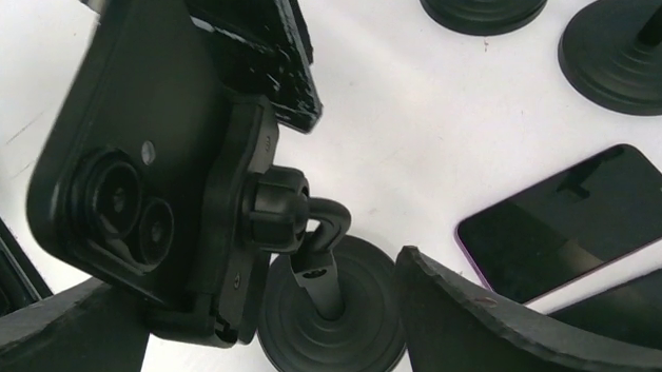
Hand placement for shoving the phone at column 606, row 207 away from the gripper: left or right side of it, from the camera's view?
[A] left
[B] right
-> [A]
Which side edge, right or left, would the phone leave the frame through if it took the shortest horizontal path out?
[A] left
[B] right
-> [B]
